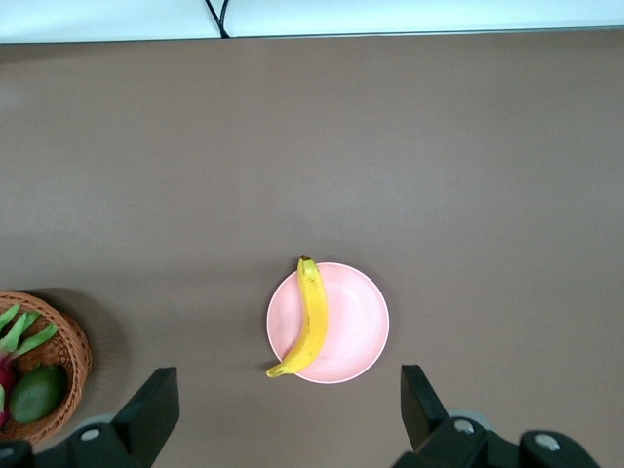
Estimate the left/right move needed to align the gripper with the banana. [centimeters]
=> right 1.3
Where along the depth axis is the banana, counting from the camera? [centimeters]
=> 57.9
